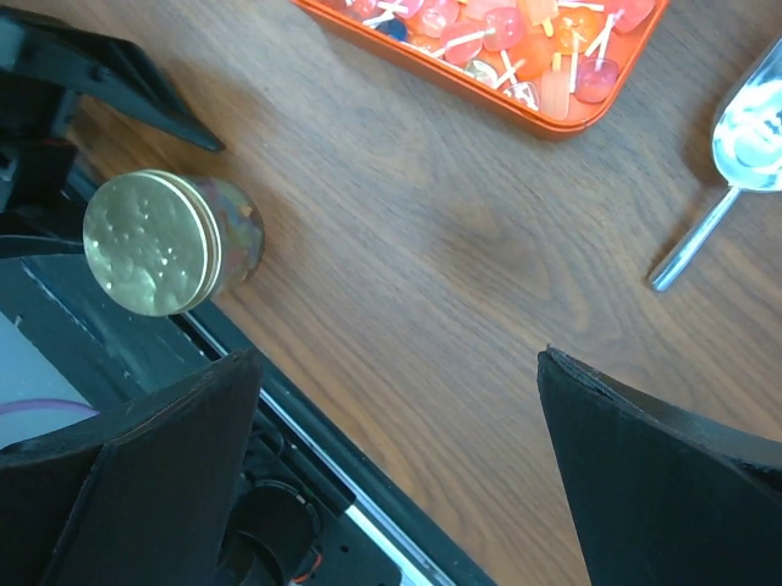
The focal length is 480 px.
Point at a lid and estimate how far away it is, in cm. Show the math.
Location: (144, 237)
Opposite edges: (131, 174), (160, 315)
Span in the image = sqrt((160 - 131)^2 + (315 - 174)^2) = 144 px
Physical span ≈ 8.1 cm
Distance from the camera = focal length * physical span / span in the image = 480 * 8.1 / 144 = 27.0 cm
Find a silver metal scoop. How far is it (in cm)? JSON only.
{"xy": [748, 122], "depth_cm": 22.6}
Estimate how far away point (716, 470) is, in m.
0.068
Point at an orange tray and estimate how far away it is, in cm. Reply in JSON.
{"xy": [340, 23], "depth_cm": 23.7}
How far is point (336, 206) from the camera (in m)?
0.311
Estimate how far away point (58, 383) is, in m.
0.391
